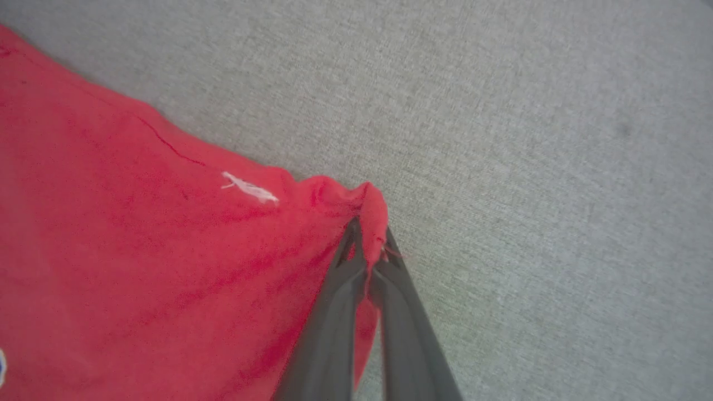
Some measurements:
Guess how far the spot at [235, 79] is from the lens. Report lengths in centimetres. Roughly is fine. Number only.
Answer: 13
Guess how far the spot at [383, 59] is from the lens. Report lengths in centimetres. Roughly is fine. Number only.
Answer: 13
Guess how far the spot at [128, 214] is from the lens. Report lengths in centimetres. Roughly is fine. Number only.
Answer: 11
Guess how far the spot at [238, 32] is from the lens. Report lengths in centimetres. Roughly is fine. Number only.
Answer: 13
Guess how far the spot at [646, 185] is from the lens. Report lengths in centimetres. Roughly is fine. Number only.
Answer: 13
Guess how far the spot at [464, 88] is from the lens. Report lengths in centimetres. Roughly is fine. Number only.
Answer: 13
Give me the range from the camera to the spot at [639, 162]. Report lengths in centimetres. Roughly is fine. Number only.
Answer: 13
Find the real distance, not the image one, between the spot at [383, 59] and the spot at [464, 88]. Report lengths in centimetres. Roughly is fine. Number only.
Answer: 4
